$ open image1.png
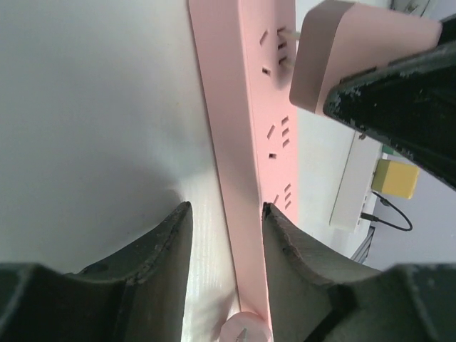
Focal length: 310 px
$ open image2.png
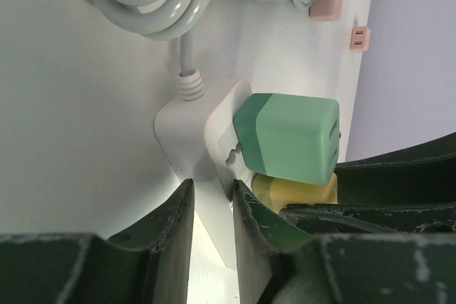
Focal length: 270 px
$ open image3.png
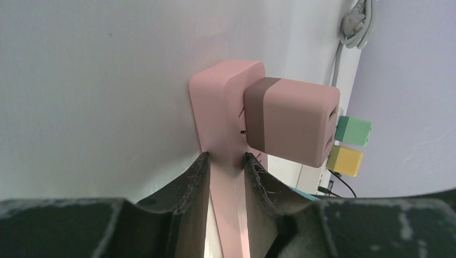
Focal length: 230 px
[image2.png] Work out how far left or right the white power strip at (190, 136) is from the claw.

1.0 cm to the left

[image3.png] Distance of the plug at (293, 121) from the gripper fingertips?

5.2 cm

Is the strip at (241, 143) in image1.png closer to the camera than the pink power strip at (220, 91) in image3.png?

no

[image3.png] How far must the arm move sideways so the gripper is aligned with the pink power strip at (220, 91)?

0.3 cm to the left

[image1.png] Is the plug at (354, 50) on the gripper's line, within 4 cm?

no

